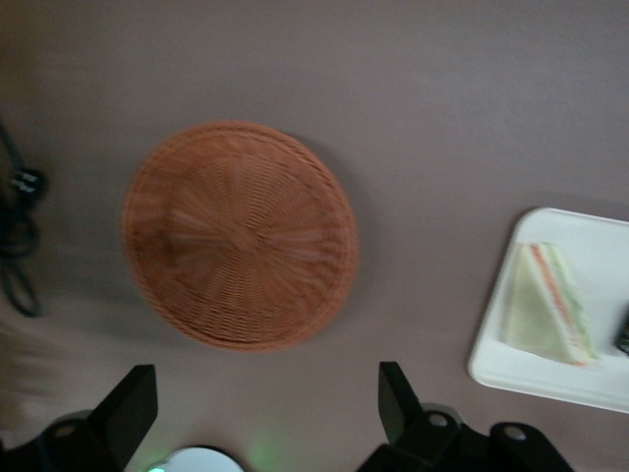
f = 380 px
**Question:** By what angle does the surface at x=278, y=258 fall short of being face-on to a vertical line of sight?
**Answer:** 2 degrees.

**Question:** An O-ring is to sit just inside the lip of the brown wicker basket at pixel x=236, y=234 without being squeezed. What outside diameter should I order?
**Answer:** 27.3 cm.

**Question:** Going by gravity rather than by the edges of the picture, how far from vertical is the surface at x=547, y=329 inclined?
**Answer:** 88 degrees.

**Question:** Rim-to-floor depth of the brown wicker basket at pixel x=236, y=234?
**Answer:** 4.3 cm.

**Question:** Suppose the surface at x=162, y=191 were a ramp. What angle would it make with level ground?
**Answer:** 51 degrees.

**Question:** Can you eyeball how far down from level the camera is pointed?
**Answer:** 72 degrees.

